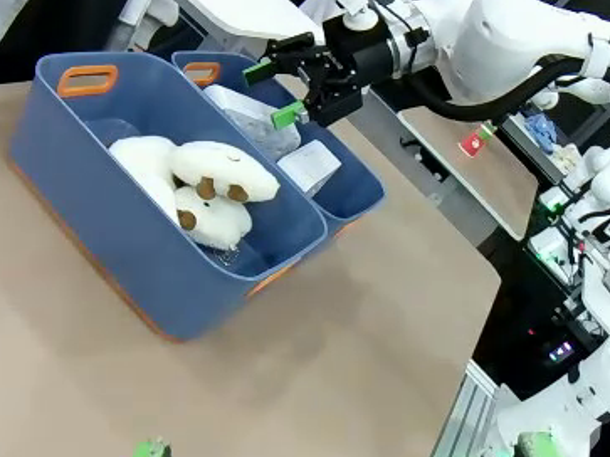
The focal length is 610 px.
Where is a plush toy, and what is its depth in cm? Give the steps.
Pixel: (219, 170)
Endpoints: (171, 166), (275, 176)
Size in pixels = sqrt((275 - 171)^2 + (176 - 166)^2) = 104 px
Physical size ≈ 9.9 cm
Depth = focal length * physical size / size in pixels = 610 * 9.9 / 104 = 58.1 cm
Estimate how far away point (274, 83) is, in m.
0.787
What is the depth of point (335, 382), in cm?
60.2
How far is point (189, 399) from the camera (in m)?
0.460
